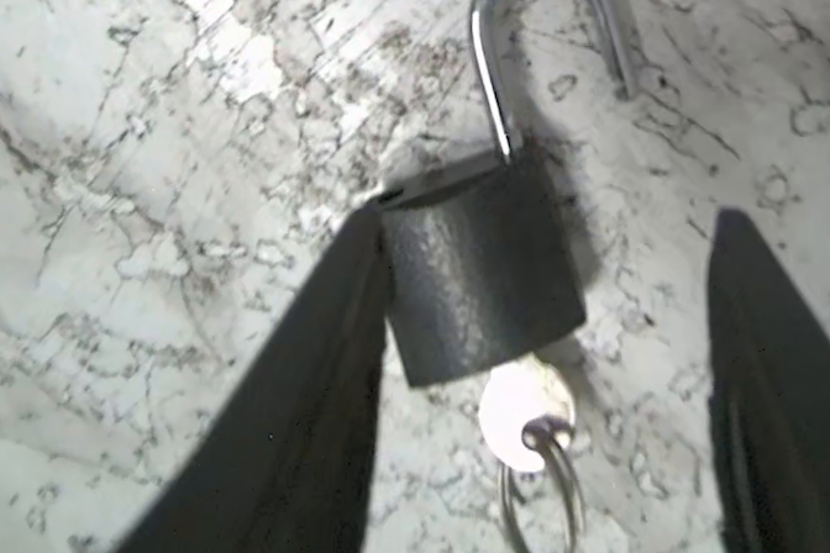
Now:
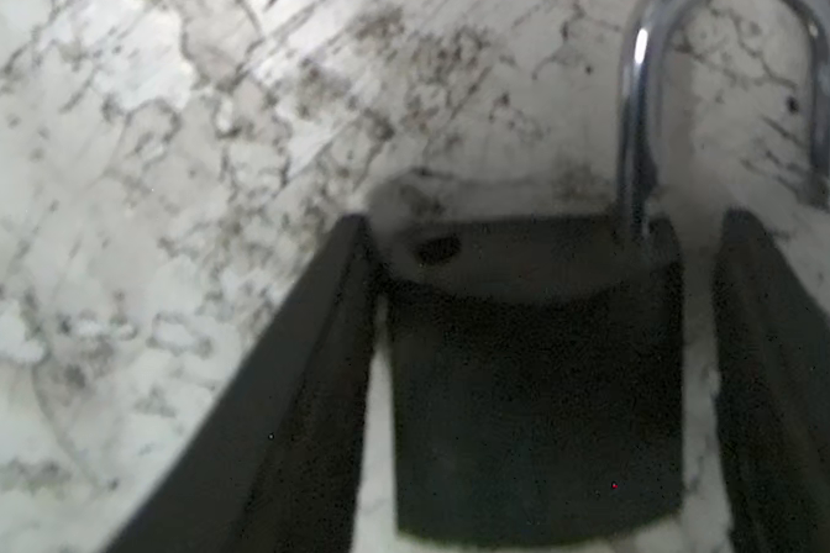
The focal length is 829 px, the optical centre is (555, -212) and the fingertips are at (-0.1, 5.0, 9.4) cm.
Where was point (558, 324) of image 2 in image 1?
[473, 202]
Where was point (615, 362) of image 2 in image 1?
[505, 223]
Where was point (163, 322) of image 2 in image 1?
[263, 245]
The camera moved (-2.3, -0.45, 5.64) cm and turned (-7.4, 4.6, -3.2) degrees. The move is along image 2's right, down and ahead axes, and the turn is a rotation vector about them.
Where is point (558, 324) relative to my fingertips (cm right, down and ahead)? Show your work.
Match in image 1: (473, 202)
Lens distortion: small
With the camera's turn undone = (473, 202) rotated by (7.4, -4.6, 3.2) degrees = (392, 73)
Parallax in y = 73 - 324 = -251 px
Pixels from centre = 73 - (-212) = 285 px
Depth = (focal length * move down - pixels from centre * move ahead) / parallax = (829 * (-0.45) - 285 * 5.64) / (-251) = (-373.05 - 1607.4) / (-251) = -1980.45 / (-251) = 7.9 cm
Right of the camera ≈ 0.0 cm
Down from the camera ≈ 4.8 cm
From the fingertips = (right, down, depth) - fingertips = (0.0, 4.8, 7.9) - (-0.1, 5.0, 9.4) = (0.1, -0.2, -1.5) cm
Between the fingers? yes
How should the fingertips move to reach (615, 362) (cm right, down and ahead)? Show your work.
Match in image 1: (505, 223)
Lens distortion: small
With the camera's turn undone = (505, 223) rotated by (7.4, -4.6, 3.2) degrees = (422, 93)
Parallax in y = 93 - 362 = -269 px
Pixels from centre = 93 - (-212) = 305 px
Depth = (focal length * move down - pixels from centre * move ahead) / parallax = (829 * (-0.45) - 305 * 5.64) / (-269) = (-373.05 - 1720.2) / (-269) = -2093.25 / (-269) = 7.8 cm
Right of the camera ≈ 0.6 cm
Down from the camera ≈ 5.1 cm
From the fingertips = (right, down, depth) - fingertips = (0.6, 5.1, 7.8) - (-0.1, 5.0, 9.4) = (0.7, 0.1, -1.6) cm
Between the fingers? yes
